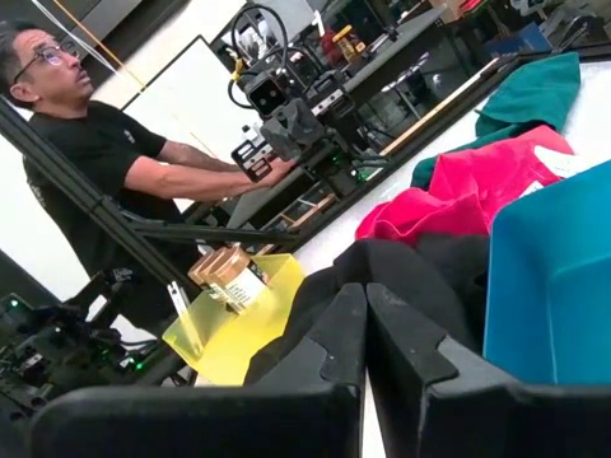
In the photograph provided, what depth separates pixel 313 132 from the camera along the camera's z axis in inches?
22.28

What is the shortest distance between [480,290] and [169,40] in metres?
3.823

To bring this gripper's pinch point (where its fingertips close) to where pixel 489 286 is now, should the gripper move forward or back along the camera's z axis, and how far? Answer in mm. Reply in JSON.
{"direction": "forward", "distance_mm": 127}

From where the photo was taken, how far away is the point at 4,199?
260.9 cm

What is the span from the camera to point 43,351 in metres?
0.739

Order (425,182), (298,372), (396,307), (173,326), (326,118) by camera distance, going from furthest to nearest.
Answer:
(173,326) → (326,118) → (425,182) → (396,307) → (298,372)

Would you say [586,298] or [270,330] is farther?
[270,330]

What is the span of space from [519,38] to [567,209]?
280.6 cm

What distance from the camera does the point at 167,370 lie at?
0.820 metres

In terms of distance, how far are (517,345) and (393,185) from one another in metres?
0.488

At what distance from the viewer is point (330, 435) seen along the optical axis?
3.6 cm

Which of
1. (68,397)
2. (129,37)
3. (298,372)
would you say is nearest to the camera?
(68,397)

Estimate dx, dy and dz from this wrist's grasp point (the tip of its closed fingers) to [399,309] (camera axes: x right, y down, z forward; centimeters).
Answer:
(0.3, -0.2, -2.2)

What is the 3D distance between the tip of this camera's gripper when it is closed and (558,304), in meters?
0.236

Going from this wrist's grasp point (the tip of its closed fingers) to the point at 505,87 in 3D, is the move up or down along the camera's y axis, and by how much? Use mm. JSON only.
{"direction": "up", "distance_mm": 201}

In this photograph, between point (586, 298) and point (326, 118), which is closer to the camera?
point (586, 298)

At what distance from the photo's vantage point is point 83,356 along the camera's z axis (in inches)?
31.34

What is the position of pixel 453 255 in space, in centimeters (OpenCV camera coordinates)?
(11.9, 2.1, 32.3)

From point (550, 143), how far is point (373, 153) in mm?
484

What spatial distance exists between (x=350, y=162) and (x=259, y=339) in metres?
0.378

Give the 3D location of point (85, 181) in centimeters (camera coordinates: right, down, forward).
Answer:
(-38.9, -8.5, 75.6)

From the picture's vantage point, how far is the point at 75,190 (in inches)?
29.42

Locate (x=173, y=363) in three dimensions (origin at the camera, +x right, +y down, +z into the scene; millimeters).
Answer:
(-258, 265, 830)

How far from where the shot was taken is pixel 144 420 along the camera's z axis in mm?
36

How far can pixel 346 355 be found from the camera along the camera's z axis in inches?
2.63

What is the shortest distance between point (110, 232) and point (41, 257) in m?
2.233

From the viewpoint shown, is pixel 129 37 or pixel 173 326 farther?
pixel 129 37
